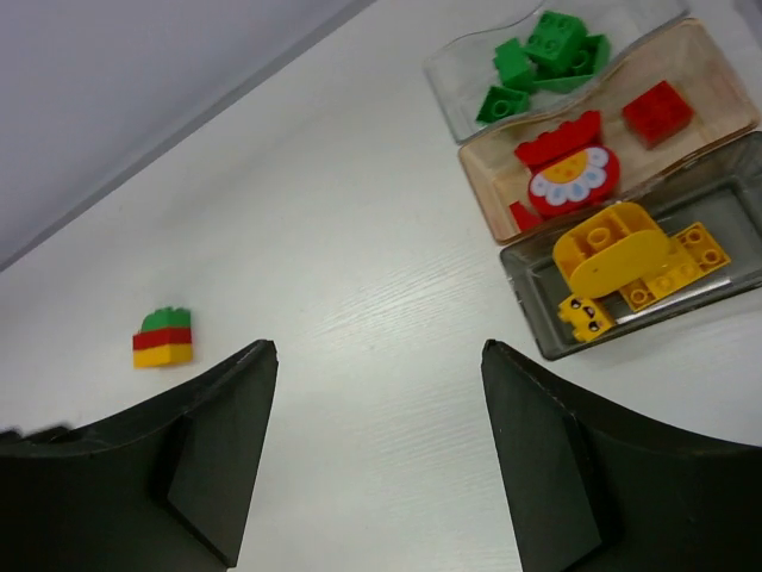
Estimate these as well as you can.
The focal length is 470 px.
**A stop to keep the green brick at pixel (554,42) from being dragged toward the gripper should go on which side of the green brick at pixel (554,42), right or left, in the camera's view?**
Left

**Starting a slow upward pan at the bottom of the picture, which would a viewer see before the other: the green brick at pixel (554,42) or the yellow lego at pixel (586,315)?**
The yellow lego

